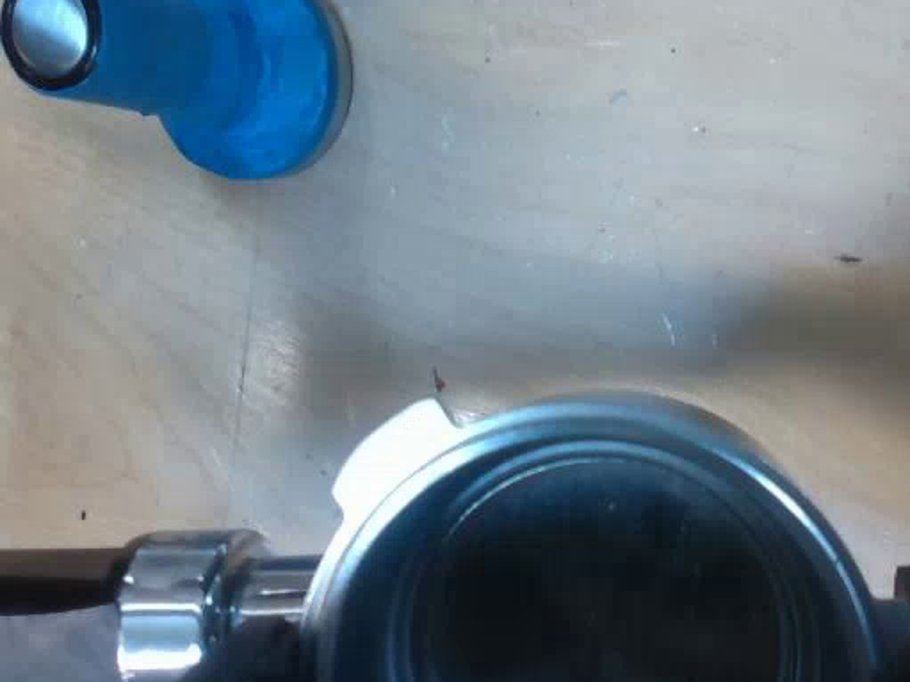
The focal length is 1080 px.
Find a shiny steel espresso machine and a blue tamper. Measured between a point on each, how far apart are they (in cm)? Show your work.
Shiny steel espresso machine: pixel (576, 615), depth ≈ 11.8 cm
Blue tamper: pixel (239, 63), depth ≈ 24.1 cm
Gap across the image ≈ 12.5 cm
Depth gap = 24.1 - 11.8 = 12.3 cm
Distance = sqrt(gap across the image^2 + depth gap^2) = sqrt(12.5^2 + 12.3^2) = 17.5 cm
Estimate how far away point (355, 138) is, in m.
0.265
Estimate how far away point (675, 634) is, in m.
0.117
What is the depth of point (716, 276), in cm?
24.1
